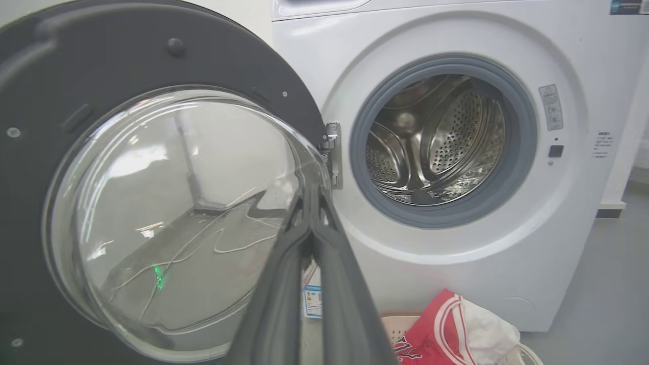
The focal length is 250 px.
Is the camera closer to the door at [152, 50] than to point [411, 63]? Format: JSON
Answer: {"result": true}
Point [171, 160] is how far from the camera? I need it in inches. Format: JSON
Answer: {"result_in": 8.6}
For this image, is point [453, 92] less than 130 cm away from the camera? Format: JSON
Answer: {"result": true}
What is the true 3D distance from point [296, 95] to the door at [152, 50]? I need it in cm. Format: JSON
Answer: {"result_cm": 18.6}
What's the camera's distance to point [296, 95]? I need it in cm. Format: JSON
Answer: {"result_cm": 36.9}
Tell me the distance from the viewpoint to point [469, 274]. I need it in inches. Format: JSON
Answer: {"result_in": 21.2}
